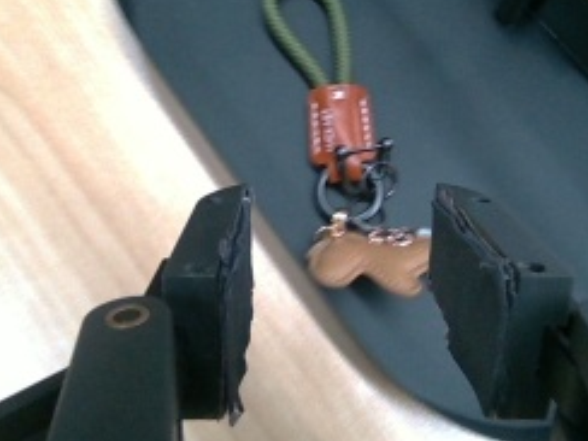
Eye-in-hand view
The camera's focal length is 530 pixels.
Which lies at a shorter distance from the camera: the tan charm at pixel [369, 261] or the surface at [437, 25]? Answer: the tan charm at pixel [369, 261]
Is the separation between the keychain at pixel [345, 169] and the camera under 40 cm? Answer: yes
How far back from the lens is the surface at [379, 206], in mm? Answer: 210 mm
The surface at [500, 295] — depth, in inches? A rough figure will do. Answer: 3 in
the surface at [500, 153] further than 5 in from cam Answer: yes
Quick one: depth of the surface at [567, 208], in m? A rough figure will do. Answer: 0.21 m
